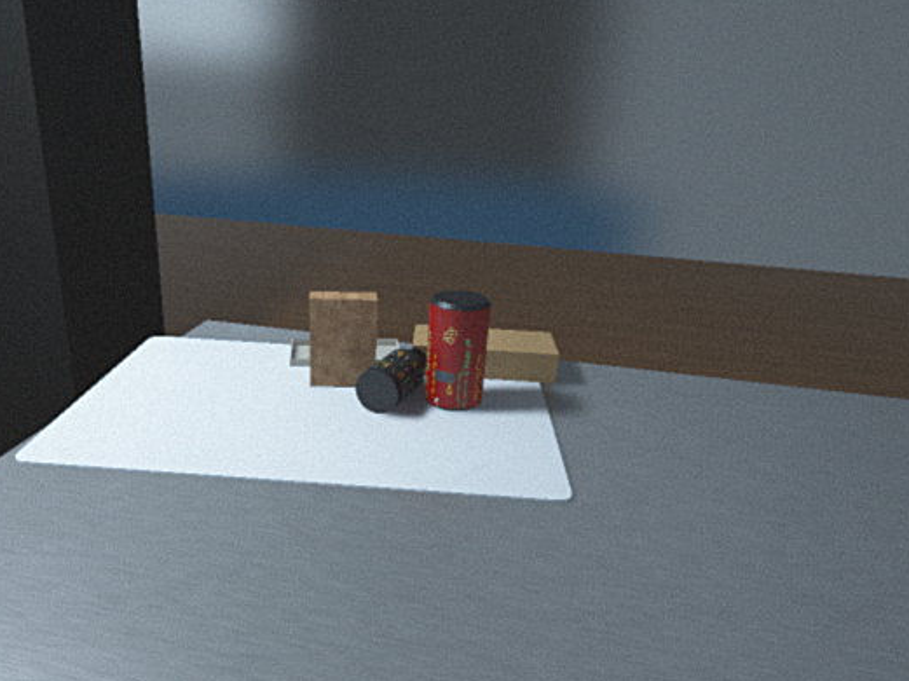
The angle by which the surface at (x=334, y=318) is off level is 90 deg.
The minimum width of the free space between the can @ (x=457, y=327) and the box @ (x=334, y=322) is 2.4 inches.
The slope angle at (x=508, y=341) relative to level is 0 deg.
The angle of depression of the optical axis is 19 deg.
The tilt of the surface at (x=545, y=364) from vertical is 0 deg.
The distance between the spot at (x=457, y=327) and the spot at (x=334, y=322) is 5.8 inches.
